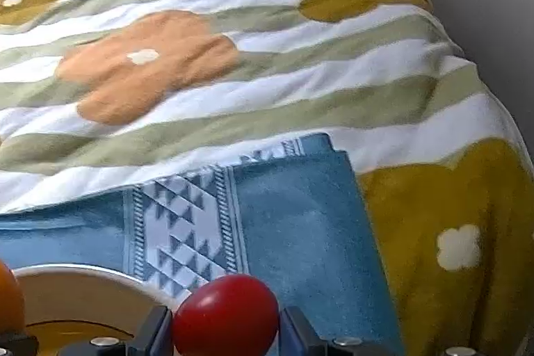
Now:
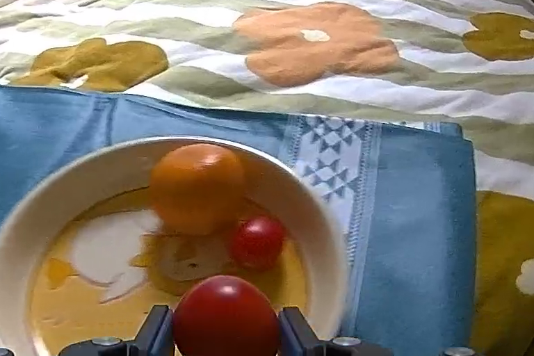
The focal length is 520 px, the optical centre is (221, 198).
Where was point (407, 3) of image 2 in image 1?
out of view
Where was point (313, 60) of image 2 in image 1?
[148, 85]
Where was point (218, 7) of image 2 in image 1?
[37, 58]
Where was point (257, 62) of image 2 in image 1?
[90, 107]
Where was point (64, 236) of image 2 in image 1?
out of view
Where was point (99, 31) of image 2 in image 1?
out of view
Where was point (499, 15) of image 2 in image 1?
out of view
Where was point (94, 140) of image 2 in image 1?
out of view
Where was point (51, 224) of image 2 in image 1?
out of view
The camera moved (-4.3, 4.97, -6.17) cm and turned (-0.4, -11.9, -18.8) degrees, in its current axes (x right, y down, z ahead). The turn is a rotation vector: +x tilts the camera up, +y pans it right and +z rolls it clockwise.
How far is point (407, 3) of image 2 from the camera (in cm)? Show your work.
Same point in image 1: out of view, so can't triangulate
Depth by eye ~ 93.5 cm
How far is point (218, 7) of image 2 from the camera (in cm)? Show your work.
Same point in image 1: (37, 58)
Lens distortion: too large to triangulate
Depth by eye ~ 94.5 cm
